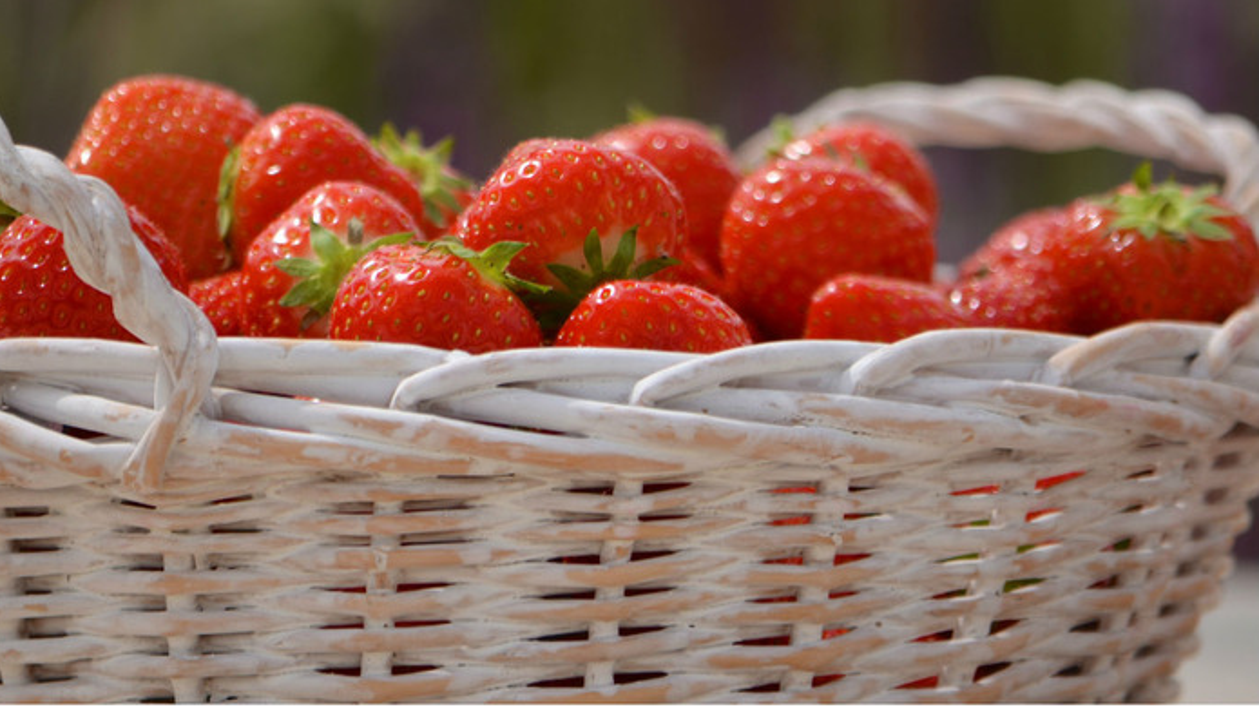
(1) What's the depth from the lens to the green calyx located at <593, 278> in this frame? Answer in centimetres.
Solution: 34.6 cm from the camera.
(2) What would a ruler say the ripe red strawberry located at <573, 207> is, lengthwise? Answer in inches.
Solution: 1.4 in.
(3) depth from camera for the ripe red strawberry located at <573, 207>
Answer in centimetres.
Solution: Close to 34.5 cm.
